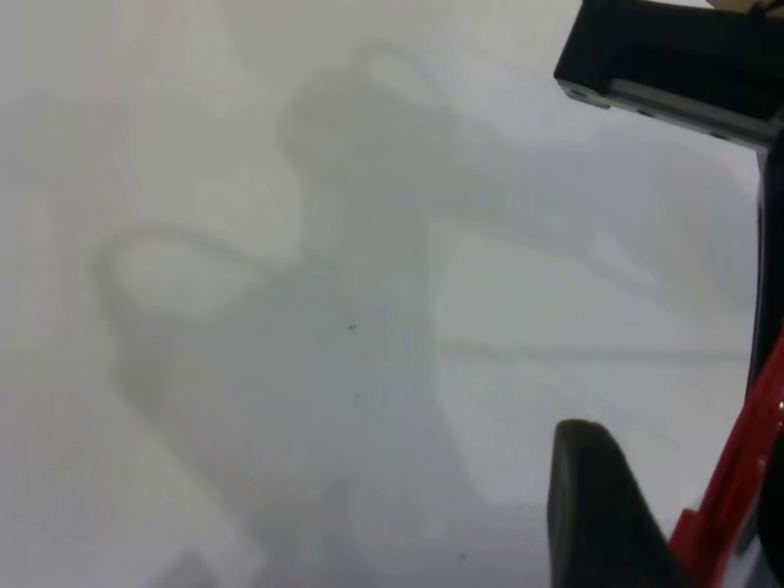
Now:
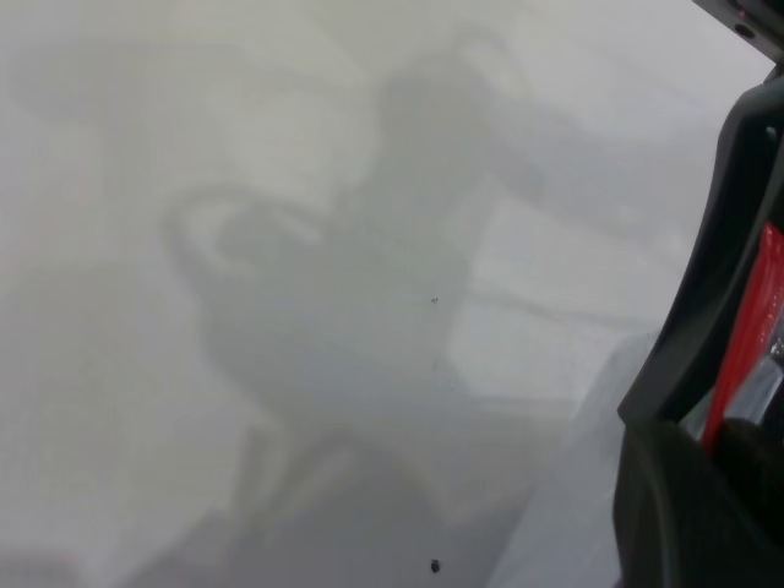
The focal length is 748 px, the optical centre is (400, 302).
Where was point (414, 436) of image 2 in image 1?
[334, 474]
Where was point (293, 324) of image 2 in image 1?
[186, 360]
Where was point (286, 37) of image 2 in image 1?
[167, 50]
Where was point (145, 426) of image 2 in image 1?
[8, 493]
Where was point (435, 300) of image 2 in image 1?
[350, 322]
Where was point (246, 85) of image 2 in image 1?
[123, 102]
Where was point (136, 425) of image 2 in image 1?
out of view
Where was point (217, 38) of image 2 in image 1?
[87, 54]
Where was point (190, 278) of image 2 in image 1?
[60, 318]
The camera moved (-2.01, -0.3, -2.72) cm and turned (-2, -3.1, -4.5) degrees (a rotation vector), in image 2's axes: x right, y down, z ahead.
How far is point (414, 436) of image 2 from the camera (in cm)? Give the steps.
Same point in image 1: (334, 474)
Lens distortion: small
Without the rotation = (334, 474) rotated by (2, 3.1, 4.5) degrees = (363, 442)
Parallax in x = 363 - 414 = -51 px
Pixels from centre = 363 - 400 = -37 px
Depth = (focal length * move right - pixels from centre * move ahead) / parallax = (748 * (-2.01) - (-37) * (-2.72)) / (-51) = (-1503.48 - 100.64) / (-51) = -1604.12 / (-51) = 31.5 cm
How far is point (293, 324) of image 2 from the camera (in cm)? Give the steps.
Same point in image 1: (186, 360)
Lens distortion: small
Without the rotation = (186, 360) rotated by (2, 3.1, 4.5) degrees = (227, 318)
Parallax in x = 227 - 293 = -66 px
Pixels from centre = 227 - 400 = -173 px
Depth = (focal length * move right - pixels from centre * move ahead) / parallax = (748 * (-2.01) - (-173) * (-2.72)) / (-66) = (-1503.48 - 470.56) / (-66) = -1974.04 / (-66) = 29.9 cm
